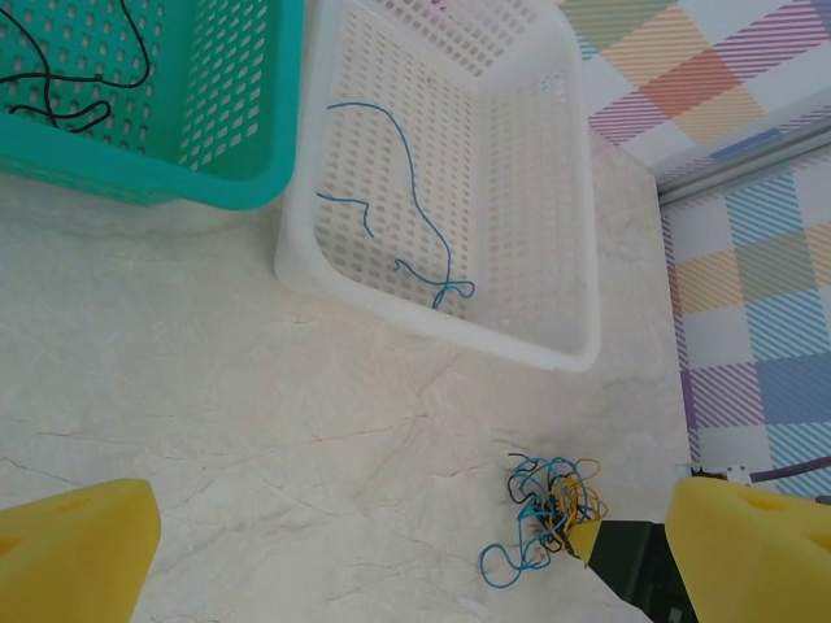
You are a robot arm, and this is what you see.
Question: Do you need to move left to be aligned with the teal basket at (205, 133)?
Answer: Yes

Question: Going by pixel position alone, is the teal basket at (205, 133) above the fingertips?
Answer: Yes

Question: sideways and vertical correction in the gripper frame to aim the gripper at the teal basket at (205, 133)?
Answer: Left 11.5 centimeters and up 3.8 centimeters

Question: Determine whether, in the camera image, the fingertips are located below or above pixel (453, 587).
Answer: Above

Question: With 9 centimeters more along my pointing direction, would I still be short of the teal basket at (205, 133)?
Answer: Yes

